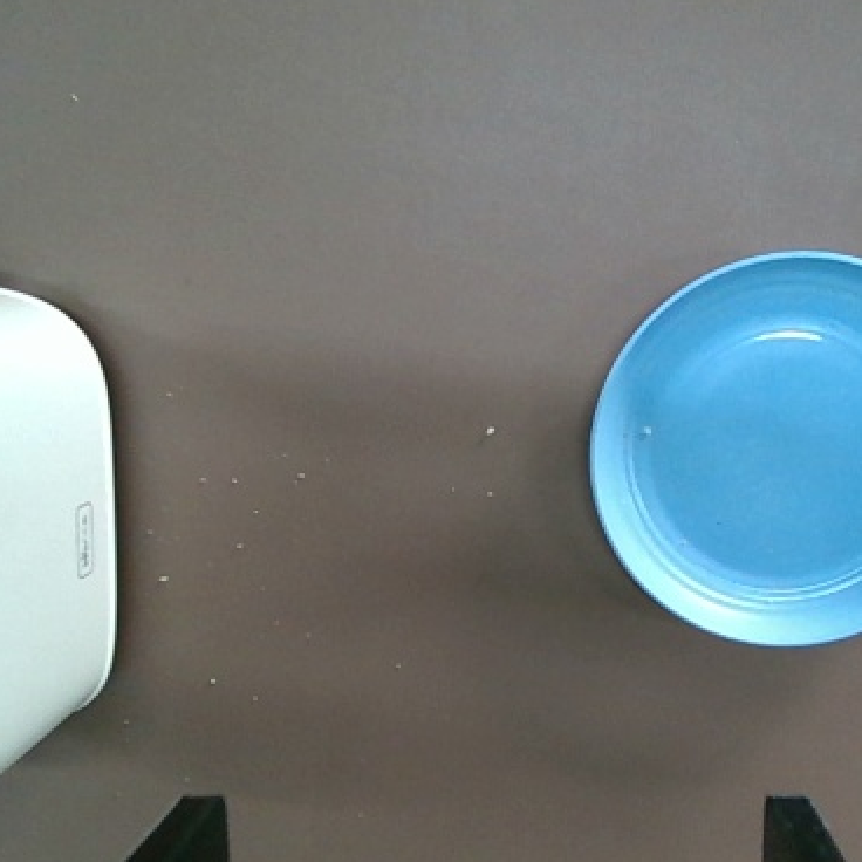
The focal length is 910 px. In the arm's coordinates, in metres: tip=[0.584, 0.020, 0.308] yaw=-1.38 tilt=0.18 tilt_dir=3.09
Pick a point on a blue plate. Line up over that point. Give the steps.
Blue plate: pixel (795, 439)
Where the gripper would land: (561, 430)
Error right in the image ≈ 0.118 m
Error up in the image ≈ -0.005 m
Image right, in the arm's axes = (cos(yaw), sin(yaw)) = (cos(-1.38), sin(-1.38)) = (0.190, -0.982)
Image up, in the arm's axes = (-sin(yaw), cos(yaw)) = (0.982, 0.190)
Move = error right · image right + error up · image up = 0.118 · (0.190, -0.982) + (-0.005) · (0.982, 0.190) = (0.018, -0.117) m
Target = tip + move = (0.584, 0.020) + (0.018, -0.117) = (0.602, -0.097) m
Distance to move = √(0.018² + (-0.117)²) = 0.118 m
Lined up before moving (within 0.02 m)? 0.118 ≥ 0.02, so no
